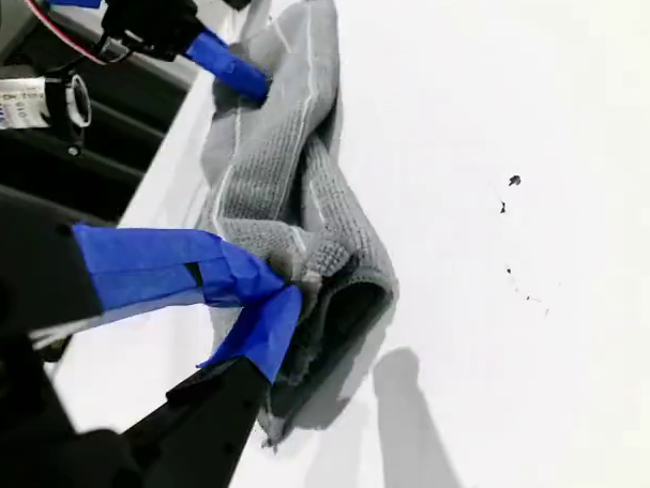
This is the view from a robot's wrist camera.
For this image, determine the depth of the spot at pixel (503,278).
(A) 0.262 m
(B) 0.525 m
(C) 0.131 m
C
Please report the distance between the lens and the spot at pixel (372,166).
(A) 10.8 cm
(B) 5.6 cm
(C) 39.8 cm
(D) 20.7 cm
D
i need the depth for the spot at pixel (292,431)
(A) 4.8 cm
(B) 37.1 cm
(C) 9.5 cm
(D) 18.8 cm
D
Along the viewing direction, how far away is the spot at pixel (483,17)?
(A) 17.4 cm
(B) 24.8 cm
A
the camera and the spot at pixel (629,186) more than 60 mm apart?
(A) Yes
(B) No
A
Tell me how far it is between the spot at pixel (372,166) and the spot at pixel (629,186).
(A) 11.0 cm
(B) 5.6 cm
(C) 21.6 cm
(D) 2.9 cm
A
